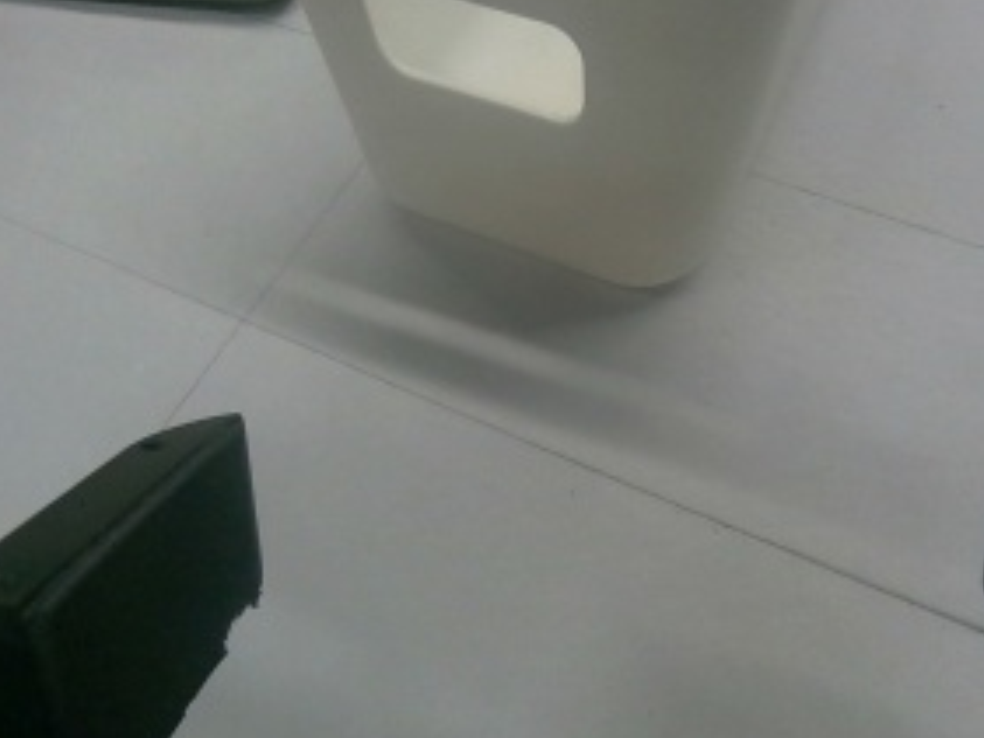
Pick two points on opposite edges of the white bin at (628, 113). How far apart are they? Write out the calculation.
True span ≈ 8.5 cm
Edge pixels: (358, 136), (754, 136)
Span in the image = 754 − 358 = 396 px
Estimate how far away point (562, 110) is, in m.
0.14
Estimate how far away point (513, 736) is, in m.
0.14
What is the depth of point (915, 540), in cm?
15.7
